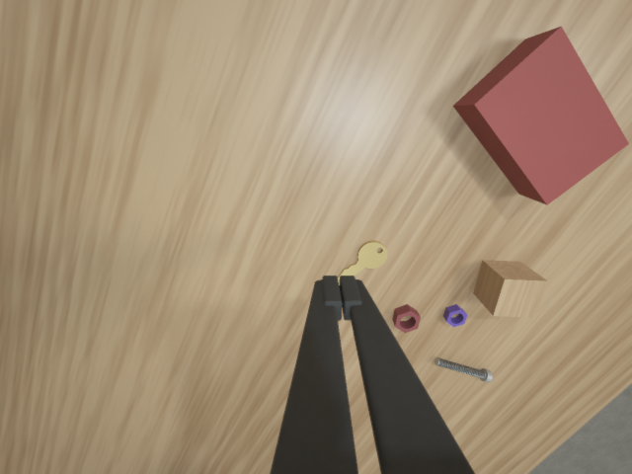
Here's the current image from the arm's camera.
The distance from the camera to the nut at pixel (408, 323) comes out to 217 mm.
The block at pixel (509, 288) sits 181 mm from the camera.
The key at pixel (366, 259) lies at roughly 198 mm from the camera.
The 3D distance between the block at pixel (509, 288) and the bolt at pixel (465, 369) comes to 83 mm.
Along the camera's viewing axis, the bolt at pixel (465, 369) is 229 mm out.
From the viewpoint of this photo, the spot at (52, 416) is 254 mm away.
